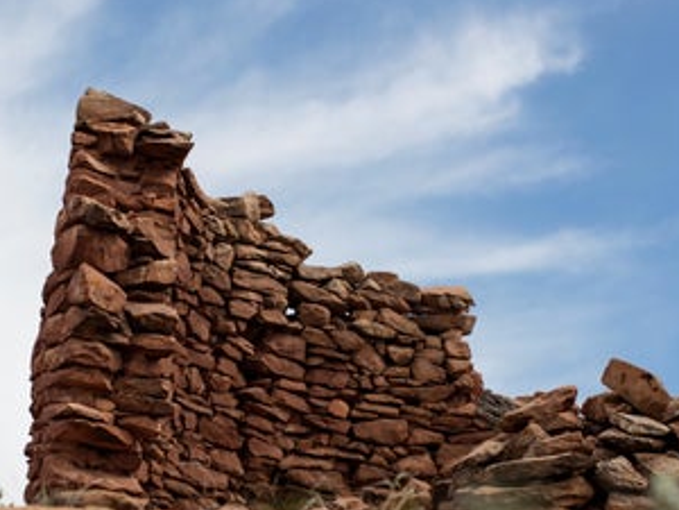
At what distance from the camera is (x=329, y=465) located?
14.3 m

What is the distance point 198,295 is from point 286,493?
85.7 inches

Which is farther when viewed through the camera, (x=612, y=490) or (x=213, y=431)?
(x=213, y=431)

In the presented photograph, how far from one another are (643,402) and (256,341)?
13.5 ft

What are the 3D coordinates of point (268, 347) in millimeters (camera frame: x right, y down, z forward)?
(-726, 943, 14253)

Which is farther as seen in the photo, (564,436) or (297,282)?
(297,282)

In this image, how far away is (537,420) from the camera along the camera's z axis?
12.1 meters

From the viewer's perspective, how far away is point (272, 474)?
1398 centimetres

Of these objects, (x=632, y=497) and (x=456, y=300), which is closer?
(x=632, y=497)

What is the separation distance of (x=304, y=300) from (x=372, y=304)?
837 millimetres

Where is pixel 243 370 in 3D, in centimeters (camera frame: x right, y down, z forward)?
(-97, 116, 1409)

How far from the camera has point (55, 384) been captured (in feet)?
38.2

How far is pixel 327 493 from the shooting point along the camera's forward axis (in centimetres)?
1404

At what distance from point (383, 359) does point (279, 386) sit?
1307 millimetres

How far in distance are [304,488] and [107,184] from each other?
12.5ft

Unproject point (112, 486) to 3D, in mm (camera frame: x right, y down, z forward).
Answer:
(-1824, 1854, 11130)

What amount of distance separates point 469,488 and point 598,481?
1.07m

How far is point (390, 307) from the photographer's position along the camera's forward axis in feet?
49.8

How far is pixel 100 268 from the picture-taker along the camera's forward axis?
12005 millimetres

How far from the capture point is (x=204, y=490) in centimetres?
1308

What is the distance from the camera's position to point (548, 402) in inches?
478
